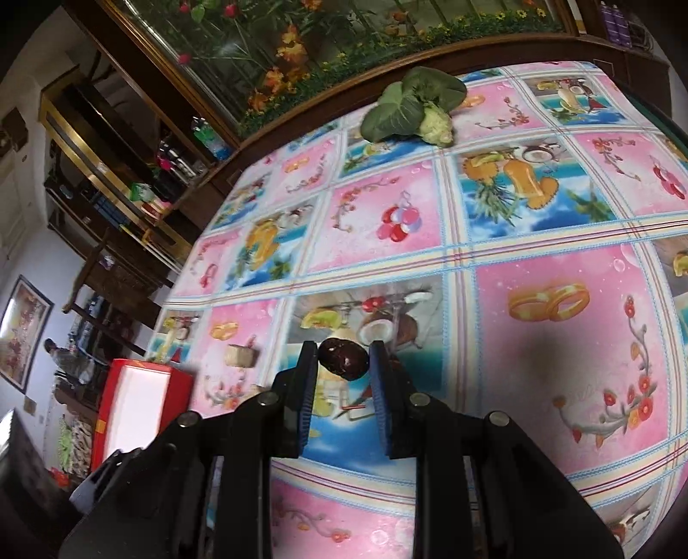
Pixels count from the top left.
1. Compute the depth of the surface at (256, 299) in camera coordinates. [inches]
10.2 in
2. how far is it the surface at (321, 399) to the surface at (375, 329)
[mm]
58 mm
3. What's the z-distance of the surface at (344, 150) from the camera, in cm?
35.7 cm
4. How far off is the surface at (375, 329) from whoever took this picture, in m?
0.170 m
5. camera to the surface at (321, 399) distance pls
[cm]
16.1 cm
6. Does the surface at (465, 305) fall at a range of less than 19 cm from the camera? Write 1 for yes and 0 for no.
1
